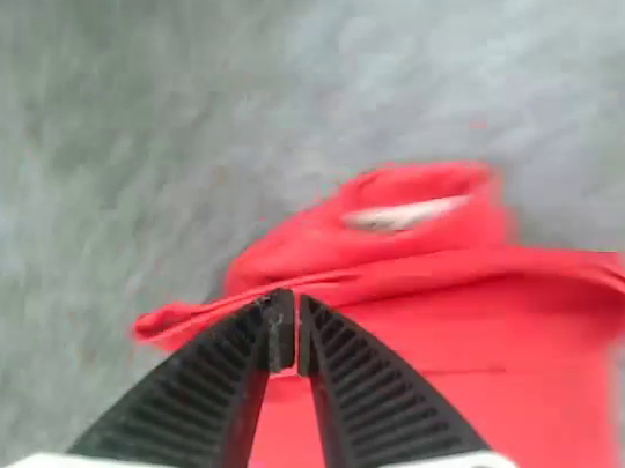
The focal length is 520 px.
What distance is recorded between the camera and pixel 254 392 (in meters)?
0.11

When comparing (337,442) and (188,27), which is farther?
(188,27)

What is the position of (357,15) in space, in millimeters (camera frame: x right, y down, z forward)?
(16, -76, 182)

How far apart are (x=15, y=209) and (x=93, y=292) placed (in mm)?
40

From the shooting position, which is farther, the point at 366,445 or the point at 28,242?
the point at 28,242

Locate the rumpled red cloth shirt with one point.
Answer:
(448, 319)

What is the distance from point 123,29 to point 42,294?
10.2 cm

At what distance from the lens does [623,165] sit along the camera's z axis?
0.20 m

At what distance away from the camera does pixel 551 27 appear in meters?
0.18

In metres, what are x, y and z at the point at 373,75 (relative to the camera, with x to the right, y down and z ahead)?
(0.022, -0.057, 0.188)

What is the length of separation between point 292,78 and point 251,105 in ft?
0.06

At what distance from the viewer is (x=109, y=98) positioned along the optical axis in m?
0.18

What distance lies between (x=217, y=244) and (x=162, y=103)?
0.180 ft

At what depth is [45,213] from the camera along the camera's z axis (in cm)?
19.0

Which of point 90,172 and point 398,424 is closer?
point 398,424

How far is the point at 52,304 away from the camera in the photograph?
201mm

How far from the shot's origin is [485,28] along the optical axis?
18.2 centimetres

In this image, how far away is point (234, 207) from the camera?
19.7cm
